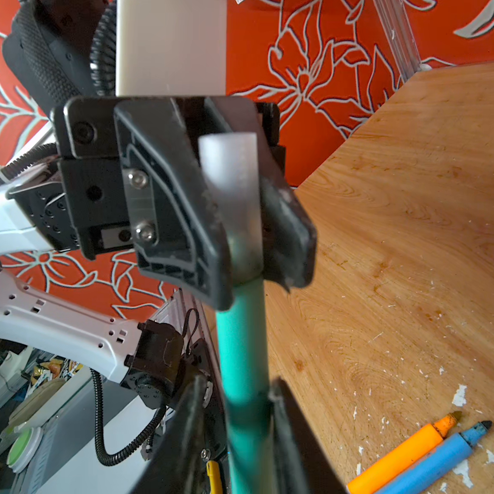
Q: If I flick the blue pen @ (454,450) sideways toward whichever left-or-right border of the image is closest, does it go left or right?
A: right
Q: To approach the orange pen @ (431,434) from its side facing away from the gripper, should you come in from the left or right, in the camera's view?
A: right
